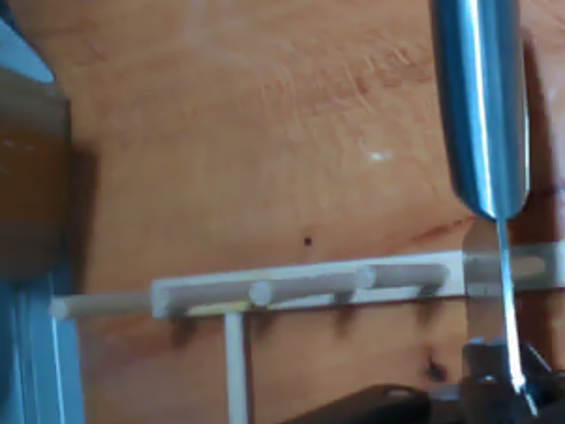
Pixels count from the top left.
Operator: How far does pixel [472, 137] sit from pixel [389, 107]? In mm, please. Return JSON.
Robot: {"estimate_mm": 213}
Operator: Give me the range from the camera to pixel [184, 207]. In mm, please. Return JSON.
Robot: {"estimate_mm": 424}
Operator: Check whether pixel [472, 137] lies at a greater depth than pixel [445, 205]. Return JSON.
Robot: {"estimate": false}
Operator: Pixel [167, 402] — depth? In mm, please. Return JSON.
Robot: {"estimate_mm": 409}
